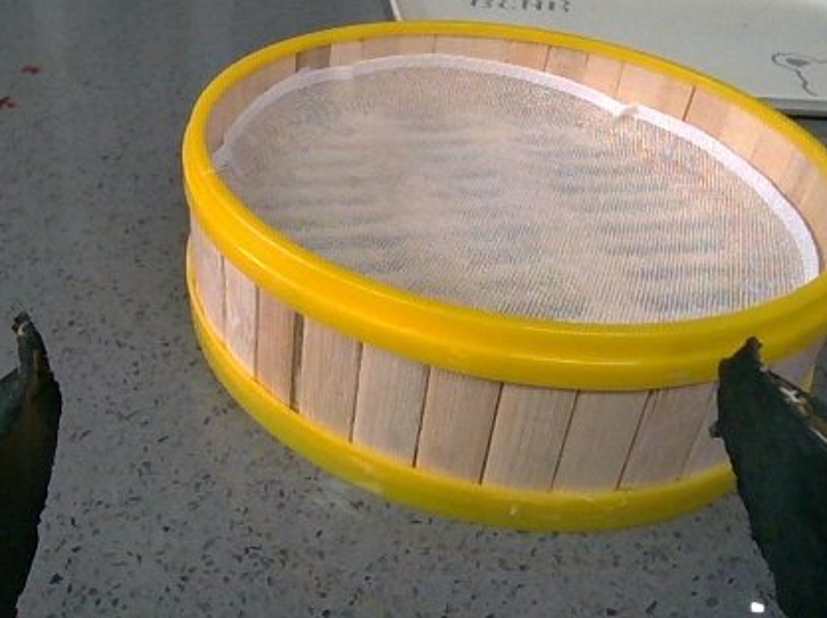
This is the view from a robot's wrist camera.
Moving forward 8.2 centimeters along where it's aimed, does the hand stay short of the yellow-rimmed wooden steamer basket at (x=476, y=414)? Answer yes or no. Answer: no
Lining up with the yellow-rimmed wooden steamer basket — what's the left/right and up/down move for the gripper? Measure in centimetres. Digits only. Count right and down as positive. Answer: 3.1, 6.7
